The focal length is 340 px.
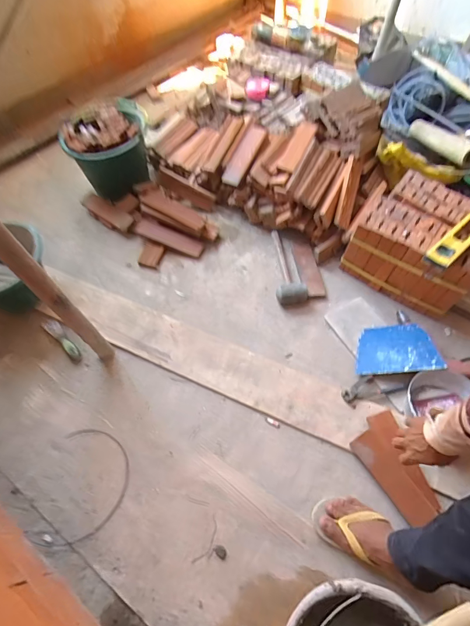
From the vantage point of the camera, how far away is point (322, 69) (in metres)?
1.348

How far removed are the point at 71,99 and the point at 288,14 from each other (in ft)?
4.596

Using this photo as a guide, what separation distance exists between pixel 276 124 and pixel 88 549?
1.392 meters

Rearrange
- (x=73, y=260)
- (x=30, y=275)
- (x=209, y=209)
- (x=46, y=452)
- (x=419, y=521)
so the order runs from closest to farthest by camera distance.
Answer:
(x=30, y=275), (x=419, y=521), (x=46, y=452), (x=73, y=260), (x=209, y=209)

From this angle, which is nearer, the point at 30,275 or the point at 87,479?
the point at 30,275

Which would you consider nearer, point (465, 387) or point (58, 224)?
point (465, 387)

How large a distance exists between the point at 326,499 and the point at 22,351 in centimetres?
92.0

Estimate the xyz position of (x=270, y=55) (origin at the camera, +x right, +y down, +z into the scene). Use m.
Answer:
(0.145, -1.053, 1.401)

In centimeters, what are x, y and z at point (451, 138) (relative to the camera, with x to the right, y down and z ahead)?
(83.5, -67.3, 131.8)

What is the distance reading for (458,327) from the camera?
1043 mm

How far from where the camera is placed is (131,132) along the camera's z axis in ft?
3.725

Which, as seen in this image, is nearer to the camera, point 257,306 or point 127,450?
point 127,450

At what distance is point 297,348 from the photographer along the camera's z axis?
39.53 inches

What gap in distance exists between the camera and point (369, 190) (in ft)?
3.937

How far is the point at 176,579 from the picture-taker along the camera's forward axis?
73.6 centimetres

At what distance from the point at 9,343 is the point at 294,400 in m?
0.849

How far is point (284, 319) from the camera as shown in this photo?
106.0cm

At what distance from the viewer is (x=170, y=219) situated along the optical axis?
1183 millimetres

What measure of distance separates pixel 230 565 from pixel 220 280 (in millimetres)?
766

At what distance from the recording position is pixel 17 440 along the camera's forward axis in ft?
2.850

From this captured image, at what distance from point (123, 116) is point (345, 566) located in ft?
4.779

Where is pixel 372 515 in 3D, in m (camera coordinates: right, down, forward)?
(0.305, 0.448, 0.754)

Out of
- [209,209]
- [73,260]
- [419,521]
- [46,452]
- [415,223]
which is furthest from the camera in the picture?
[209,209]
